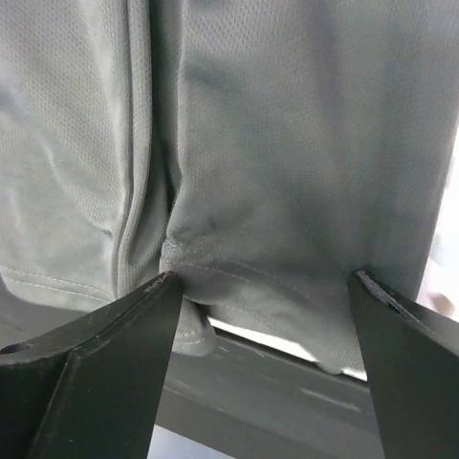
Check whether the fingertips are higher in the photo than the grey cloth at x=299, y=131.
No.
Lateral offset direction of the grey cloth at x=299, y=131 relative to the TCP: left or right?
Looks like right.
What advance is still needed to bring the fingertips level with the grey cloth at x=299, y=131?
Approx. 21 millimetres.
